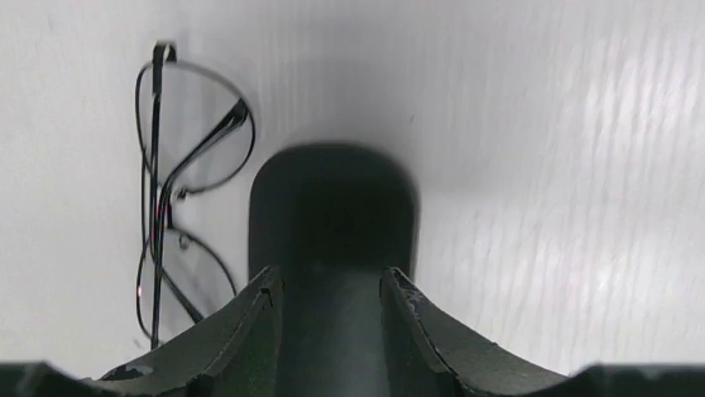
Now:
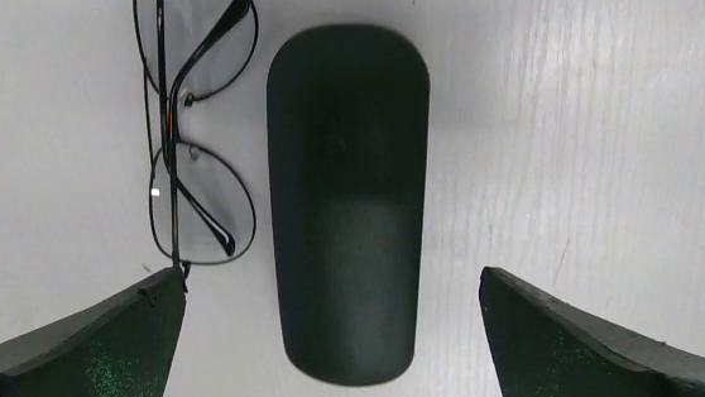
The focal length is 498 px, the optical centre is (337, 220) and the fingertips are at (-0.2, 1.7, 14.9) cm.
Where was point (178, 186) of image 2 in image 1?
[163, 275]
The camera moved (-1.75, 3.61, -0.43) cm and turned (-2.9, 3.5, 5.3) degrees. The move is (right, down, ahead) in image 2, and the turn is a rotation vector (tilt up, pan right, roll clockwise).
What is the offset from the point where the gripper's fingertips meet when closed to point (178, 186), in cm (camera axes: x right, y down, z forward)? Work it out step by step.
Match in image 1: (163, 275)
Lens distortion: small
With the camera's turn undone = (163, 275) rotated by (2.9, -3.5, -5.3) degrees = (134, 268)
Parallax in y = 268 − 186 = 82 px
Pixels from centre = 268 − 220 = 48 px
Depth = (focal length × move down − pixels from centre × move ahead) ÷ parallax = (498 × 3.61 − 48 × (-0.43)) ÷ 82 = (1797.78 − (-20.64)) ÷ 82 = 1818.42 ÷ 82 = 22.2 cm
Right of the camera = (x − centre x) × depth ÷ focal length = (178 − 337) × 22.2 ÷ 498 = -7.1 cm
Down from the camera = (y − centre y) × depth ÷ focal length = (186 − 220) × 22.2 ÷ 498 = -1.5 cm
Offset = (right, down, depth) − fingertips = (-7.1, -1.5, 22.2) − (-0.2, 1.7, 14.9) = (-6.9, -3.2, 7.3) cm
Is that point where the fingertips would close? no
